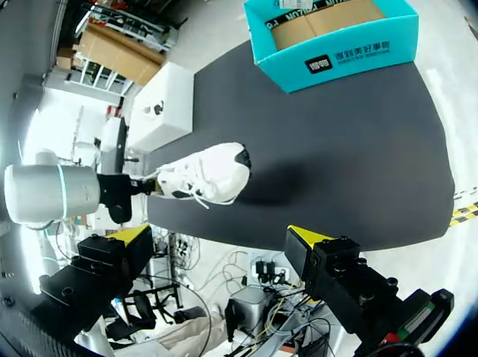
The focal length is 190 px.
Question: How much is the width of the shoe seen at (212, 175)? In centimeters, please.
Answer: 10.0 cm

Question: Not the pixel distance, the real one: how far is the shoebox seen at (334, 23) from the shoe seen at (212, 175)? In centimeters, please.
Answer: 55.7 cm

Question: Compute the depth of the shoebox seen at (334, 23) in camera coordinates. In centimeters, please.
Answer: 35.5 cm

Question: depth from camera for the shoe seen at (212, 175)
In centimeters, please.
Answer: 32.3 cm

